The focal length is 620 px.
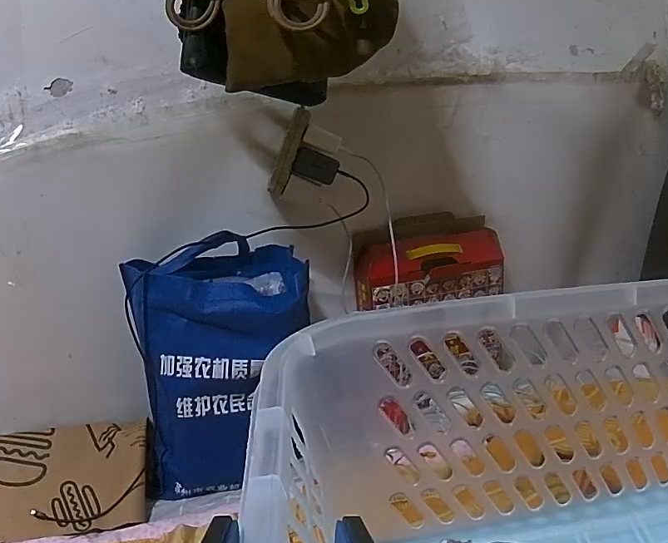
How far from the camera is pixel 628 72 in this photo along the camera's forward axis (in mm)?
1163

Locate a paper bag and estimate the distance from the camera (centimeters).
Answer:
(54, 483), 84.8 centimeters

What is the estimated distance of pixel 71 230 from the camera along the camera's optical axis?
88.1 centimetres

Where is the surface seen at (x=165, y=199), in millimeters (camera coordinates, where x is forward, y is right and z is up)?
(924, -254, 116)

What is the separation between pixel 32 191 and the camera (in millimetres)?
848

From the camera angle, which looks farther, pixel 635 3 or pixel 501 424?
pixel 635 3

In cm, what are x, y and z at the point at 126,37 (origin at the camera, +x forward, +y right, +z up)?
(85.1, -29.9, 36.3)

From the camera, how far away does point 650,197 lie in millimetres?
1253

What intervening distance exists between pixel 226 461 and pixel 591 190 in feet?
2.910

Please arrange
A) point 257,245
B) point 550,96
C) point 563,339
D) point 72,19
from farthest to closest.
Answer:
1. point 550,96
2. point 257,245
3. point 72,19
4. point 563,339

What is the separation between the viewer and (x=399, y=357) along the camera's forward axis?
279 mm

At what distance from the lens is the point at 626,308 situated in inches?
10.75

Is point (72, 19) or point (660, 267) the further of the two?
point (660, 267)

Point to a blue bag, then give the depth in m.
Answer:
(211,362), 0.849 m

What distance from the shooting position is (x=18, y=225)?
85.1 centimetres

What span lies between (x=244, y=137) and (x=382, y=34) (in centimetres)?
28.6

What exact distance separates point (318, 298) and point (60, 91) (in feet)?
1.766

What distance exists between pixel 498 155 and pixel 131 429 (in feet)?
2.637

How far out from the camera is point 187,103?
35.62 inches

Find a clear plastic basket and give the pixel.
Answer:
[578,311]
